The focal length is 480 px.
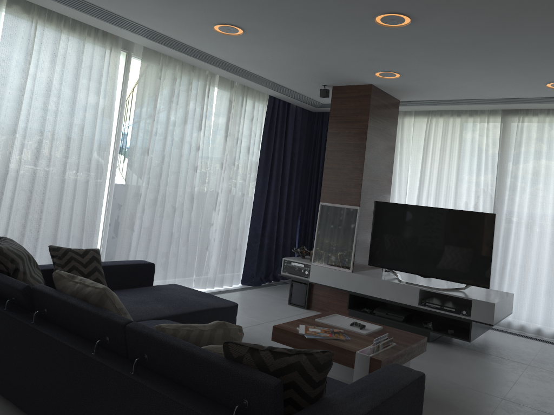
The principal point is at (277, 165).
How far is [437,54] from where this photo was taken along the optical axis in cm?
400

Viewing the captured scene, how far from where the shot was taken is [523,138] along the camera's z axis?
5652mm

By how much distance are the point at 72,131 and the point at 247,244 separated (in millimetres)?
2791

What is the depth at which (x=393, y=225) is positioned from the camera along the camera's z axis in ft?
16.6

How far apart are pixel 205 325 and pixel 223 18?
8.05 feet

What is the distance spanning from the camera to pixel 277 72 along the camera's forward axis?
17.0 feet

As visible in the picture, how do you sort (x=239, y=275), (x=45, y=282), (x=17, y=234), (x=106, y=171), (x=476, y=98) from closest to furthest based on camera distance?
(x=45, y=282), (x=17, y=234), (x=106, y=171), (x=476, y=98), (x=239, y=275)

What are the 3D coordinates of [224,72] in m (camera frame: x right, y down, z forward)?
(-0.60, -1.06, 5.44)

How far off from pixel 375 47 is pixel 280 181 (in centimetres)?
307

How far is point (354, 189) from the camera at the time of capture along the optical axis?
17.1ft

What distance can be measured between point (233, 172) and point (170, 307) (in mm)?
2693

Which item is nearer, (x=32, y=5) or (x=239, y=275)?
(x=32, y=5)

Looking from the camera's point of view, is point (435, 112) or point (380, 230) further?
point (435, 112)

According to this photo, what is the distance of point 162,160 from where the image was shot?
198 inches

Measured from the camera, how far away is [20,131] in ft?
13.0

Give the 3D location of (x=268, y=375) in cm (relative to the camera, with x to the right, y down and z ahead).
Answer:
(-3, 73, 166)

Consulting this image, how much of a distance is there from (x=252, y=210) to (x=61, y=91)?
9.55 ft

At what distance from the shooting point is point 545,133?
217 inches

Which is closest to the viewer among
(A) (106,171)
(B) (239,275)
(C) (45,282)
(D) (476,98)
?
(C) (45,282)

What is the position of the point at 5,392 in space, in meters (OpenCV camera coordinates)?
(-1.40, 1.18, 2.47)

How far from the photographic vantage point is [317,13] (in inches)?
134

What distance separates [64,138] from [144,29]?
1191 millimetres

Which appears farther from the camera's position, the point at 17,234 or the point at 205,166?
the point at 205,166
